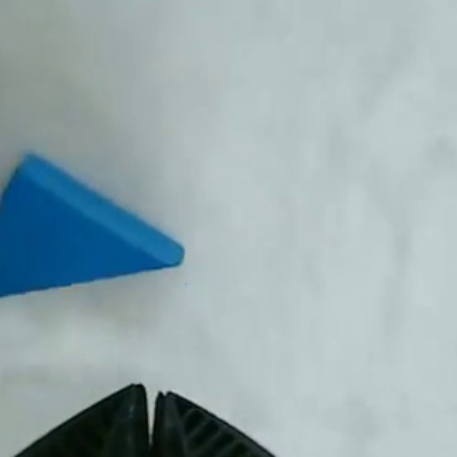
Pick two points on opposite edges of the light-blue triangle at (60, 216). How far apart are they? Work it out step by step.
Real span ≈ 2.4 cm
Endpoints: (51, 163), (72, 283)
Span in pixels = √((72 - 51)² + (283 - 163)²) = 122 px
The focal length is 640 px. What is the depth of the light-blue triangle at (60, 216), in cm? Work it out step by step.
Distance from the camera = focal length · real span / span in pixels = 640 · 2.4 / 122 = 12.6 cm
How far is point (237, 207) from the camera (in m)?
0.12
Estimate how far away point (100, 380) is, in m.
0.15
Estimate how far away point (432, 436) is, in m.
0.15
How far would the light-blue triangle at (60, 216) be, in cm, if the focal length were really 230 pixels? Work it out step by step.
Distance from the camera = focal length · real span / span in pixels = 230 · 2.4 / 122 = 4.5 cm
